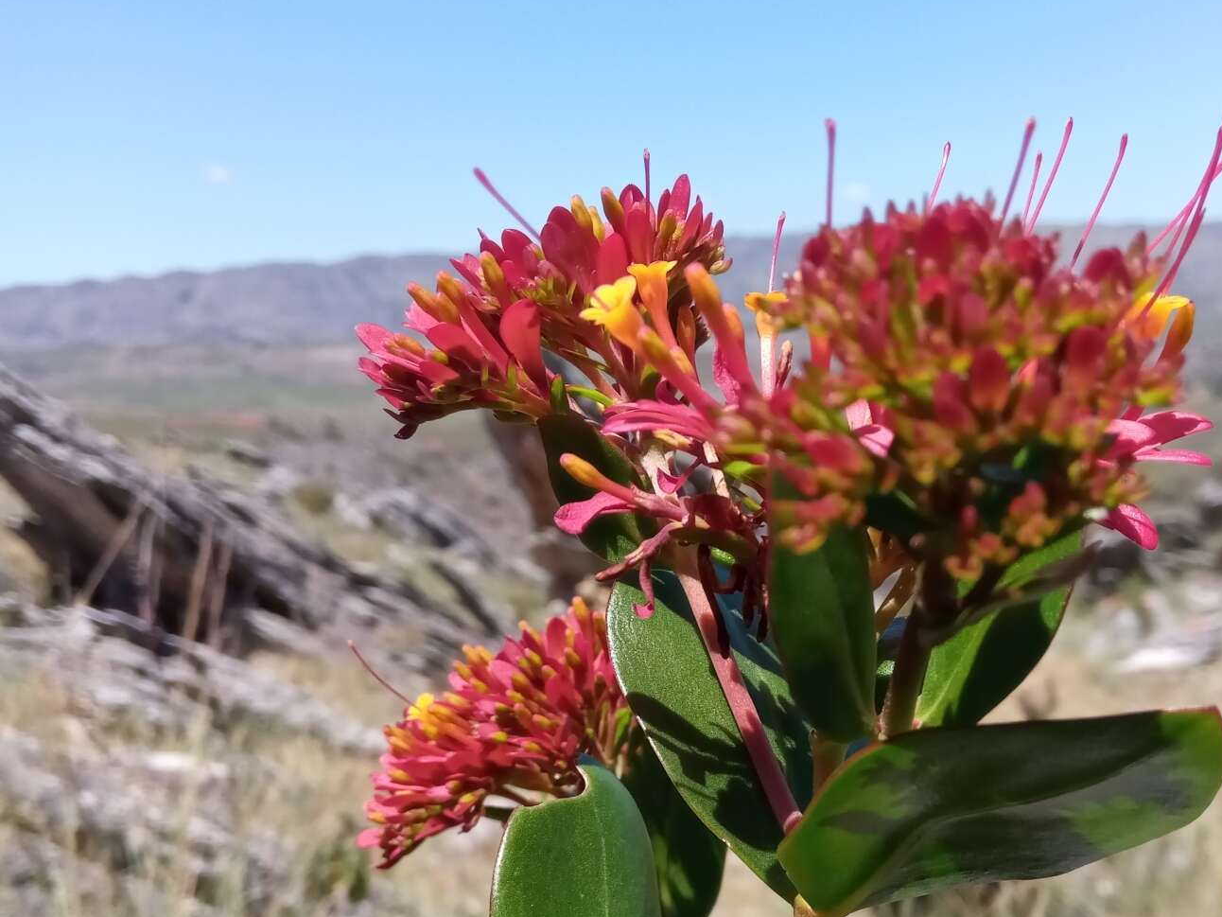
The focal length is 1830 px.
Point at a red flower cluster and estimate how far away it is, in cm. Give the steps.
Position in the image: (537, 311)
Opposite edges: (382, 396), (711, 219)
Apparent size = √((711 − 382)² + (396 − 219)²) = 374 px
True size ≈ 5.8 cm
Distance from the camera = focal length × true size / apparent size = 1830 × 5.8 / 374 = 28.4 cm
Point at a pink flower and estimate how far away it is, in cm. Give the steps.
Position in the image: (500, 733)
Opposite edges: (358, 837), (609, 654)
Apparent size = √((609 − 358)² + (837 − 654)²) = 311 px
True size ≈ 5.5 cm
Distance from the camera = focal length × true size / apparent size = 1830 × 5.5 / 311 = 32.4 cm
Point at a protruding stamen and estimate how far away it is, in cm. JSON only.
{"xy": [1199, 202], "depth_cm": 27.0}
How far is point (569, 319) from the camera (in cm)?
28.3
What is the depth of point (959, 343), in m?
0.223
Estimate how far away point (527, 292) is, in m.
0.280
